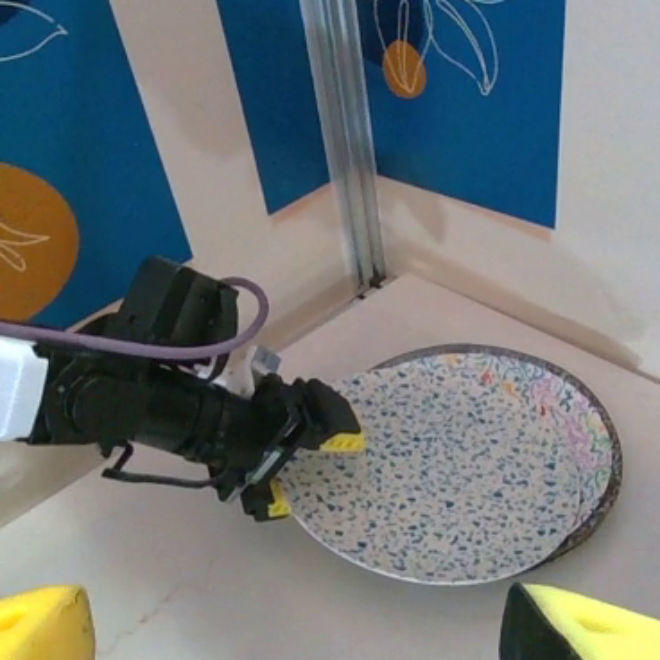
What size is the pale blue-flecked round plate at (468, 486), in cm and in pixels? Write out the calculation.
Physical size ≈ 24.8 cm
Opposite edges: (300, 520), (565, 431)
Size in the image = sqrt((565 - 300)^2 + (520 - 431)^2) = 280 px
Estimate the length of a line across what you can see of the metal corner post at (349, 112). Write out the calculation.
Physical size ≈ 5.6 cm
Opposite edges: (320, 117), (368, 109)
Size in the image = sqrt((368 - 320)^2 + (117 - 109)^2) = 49 px
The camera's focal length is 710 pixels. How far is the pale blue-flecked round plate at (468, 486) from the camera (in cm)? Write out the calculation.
Distance = focal length * physical size / size in the image = 710 * 24.8 / 280 = 62.9 cm
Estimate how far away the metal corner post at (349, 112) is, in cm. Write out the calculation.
Distance = focal length * physical size / size in the image = 710 * 5.6 / 49 = 81.1 cm
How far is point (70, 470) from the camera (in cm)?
79.7
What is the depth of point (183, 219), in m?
0.76
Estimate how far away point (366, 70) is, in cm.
78.0
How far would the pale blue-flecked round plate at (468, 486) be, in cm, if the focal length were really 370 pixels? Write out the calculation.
Distance = focal length * physical size / size in the image = 370 * 24.8 / 280 = 32.8 cm
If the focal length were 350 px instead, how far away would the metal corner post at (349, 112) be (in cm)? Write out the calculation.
Distance = focal length * physical size / size in the image = 350 * 5.6 / 49 = 40.0 cm
